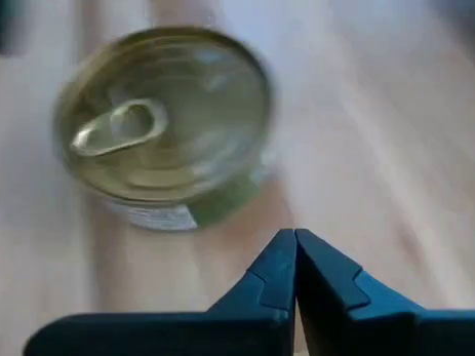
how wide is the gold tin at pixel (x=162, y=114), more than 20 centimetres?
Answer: no
